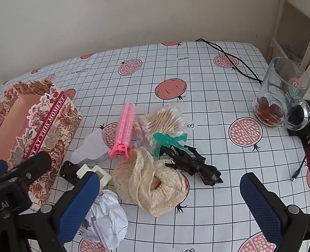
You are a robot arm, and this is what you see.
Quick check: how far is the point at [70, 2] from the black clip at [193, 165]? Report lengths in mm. approximately 612 mm
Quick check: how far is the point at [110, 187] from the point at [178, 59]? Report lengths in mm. approximately 350 mm
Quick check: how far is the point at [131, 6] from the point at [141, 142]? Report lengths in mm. approximately 434 mm
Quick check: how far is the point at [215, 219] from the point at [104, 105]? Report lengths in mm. approximately 322 mm
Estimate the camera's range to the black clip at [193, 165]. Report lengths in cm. approximately 24.2 cm
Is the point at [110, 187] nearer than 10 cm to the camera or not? no
